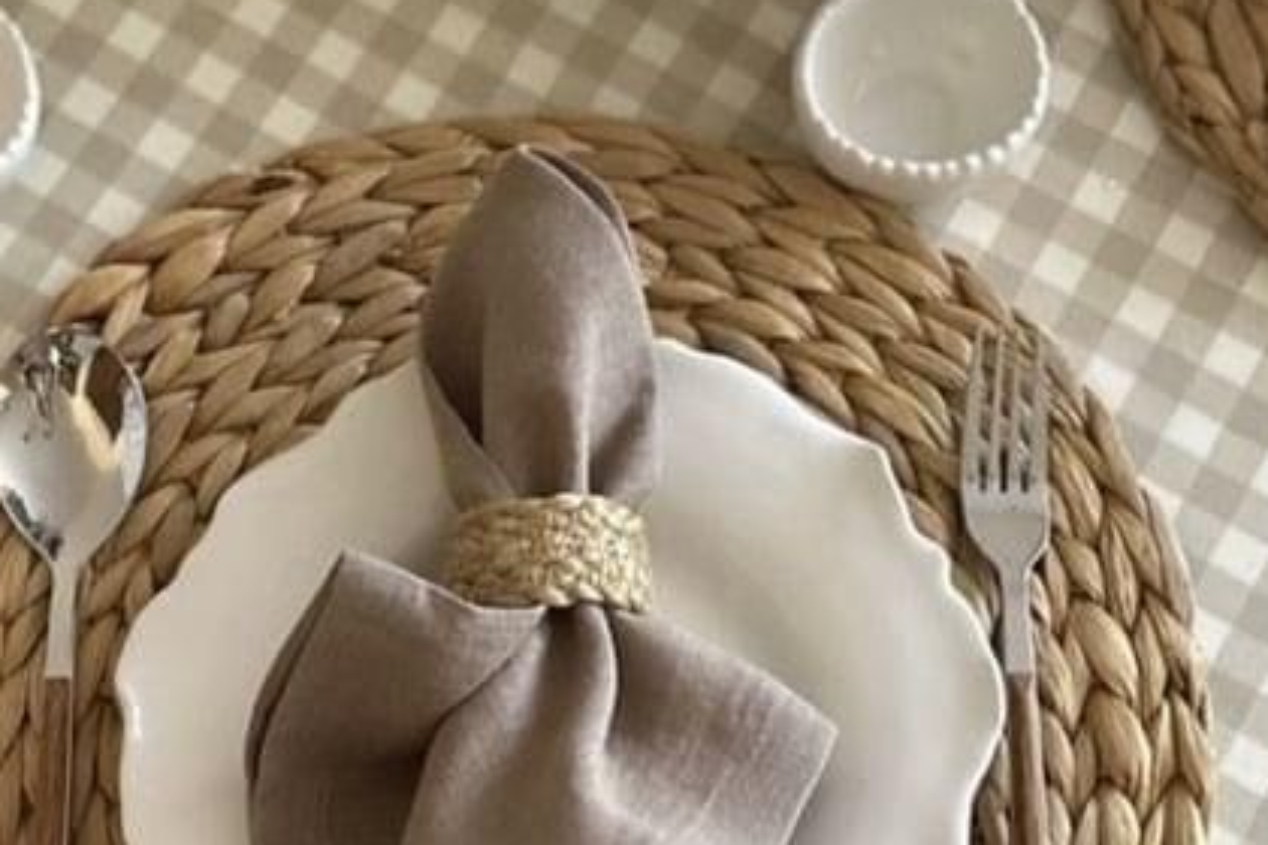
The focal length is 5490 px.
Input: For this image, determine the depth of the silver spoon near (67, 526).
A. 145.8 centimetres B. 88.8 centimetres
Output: A.
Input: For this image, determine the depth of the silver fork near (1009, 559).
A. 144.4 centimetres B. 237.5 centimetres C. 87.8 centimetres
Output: A.
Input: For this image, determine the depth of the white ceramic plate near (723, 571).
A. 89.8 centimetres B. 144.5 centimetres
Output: B.
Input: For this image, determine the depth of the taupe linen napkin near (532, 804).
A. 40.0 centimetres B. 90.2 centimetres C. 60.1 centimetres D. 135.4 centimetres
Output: D.
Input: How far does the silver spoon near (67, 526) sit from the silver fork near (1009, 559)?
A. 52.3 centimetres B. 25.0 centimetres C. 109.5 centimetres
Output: B.
